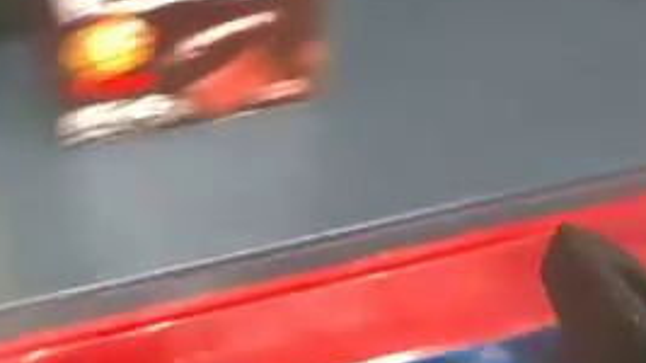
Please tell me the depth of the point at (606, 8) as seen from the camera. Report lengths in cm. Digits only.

32.1

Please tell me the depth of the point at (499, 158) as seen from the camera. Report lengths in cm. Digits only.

26.2

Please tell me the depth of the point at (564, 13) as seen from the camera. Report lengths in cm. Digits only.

31.7

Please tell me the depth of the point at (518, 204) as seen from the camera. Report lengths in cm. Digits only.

25.1

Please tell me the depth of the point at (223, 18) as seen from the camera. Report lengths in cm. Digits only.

22.6

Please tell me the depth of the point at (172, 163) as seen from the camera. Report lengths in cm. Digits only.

23.9

